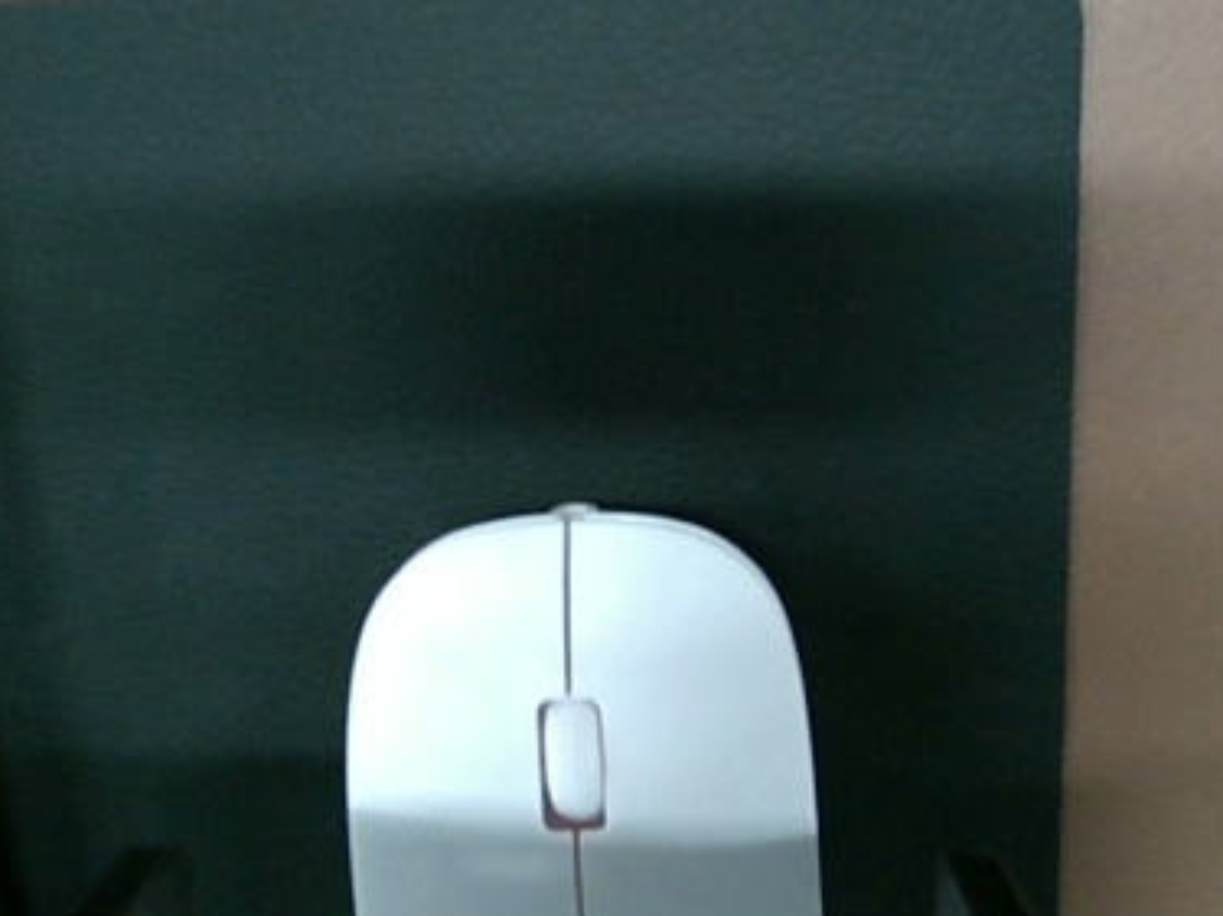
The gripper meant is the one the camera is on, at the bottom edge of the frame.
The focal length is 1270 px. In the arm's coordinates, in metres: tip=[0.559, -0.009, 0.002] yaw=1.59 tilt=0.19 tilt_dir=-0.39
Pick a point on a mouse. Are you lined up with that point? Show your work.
Mouse: at (582, 865)
Where the gripper would land: (566, 883)
Offset right in the image ≈ 0.003 m
Offset up in the image ≈ 0.005 m
Image right, in the arm's axes = (cos(yaw), sin(yaw)) = (cos(1.59), sin(1.59)) = (-0.019, 1.000)
Image up, in the arm's axes = (-sin(yaw), cos(yaw)) = (-1.000, -0.019)
Move = offset right · image right + offset up · image up = 0.003 · (-0.019, 1.000) + 0.005 · (-1.000, -0.019) = (-0.005, 0.003) m
New position = tip + move = (0.559, -0.009) + (-0.005, 0.003) = (0.554, -0.006) m
Length of the move = √((-0.005)² + 0.003²) = 0.006 m
Lined up (within 0.02 m)? 0.006 < 0.02, so yes
